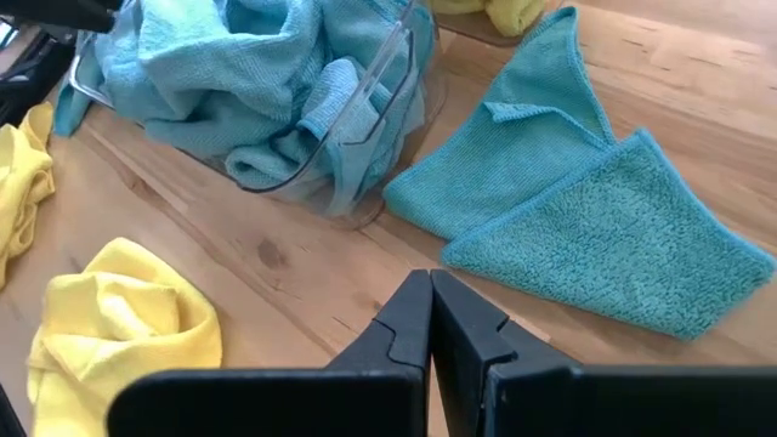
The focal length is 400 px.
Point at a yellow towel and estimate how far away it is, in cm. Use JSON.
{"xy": [130, 323], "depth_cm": 29.4}
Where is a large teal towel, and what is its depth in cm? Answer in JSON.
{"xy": [567, 211], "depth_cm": 23.8}
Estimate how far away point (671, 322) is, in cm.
20.6
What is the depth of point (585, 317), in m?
0.229
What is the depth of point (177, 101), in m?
0.232
